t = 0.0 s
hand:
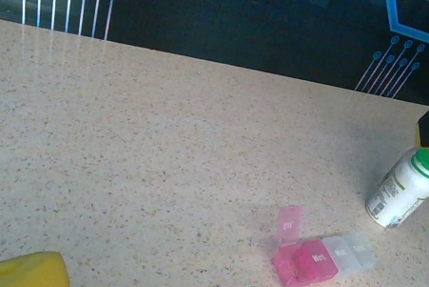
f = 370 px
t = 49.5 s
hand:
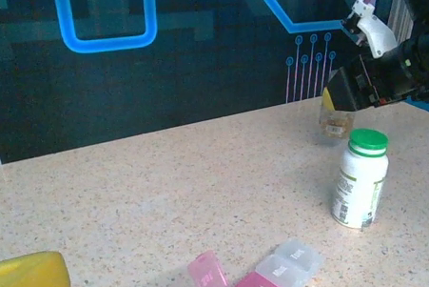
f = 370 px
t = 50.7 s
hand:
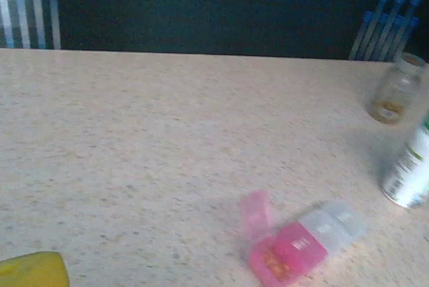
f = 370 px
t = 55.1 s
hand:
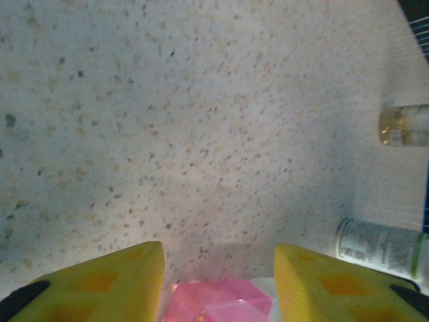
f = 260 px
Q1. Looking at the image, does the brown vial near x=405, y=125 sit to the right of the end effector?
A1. Yes.

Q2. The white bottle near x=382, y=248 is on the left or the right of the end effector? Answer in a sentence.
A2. To bring the tool in line with the white bottle near x=382, y=248, nudge it right.

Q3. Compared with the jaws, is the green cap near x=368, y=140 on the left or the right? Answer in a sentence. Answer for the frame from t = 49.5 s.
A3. In the photo, the green cap near x=368, y=140 is found to the right of the gripper.

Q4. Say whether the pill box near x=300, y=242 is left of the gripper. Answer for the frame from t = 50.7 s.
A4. No.

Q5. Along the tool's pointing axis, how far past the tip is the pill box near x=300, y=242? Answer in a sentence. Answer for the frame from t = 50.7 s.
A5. Moving straight along its axis, the tool tip reaches the level of the pill box near x=300, y=242 after 167mm.

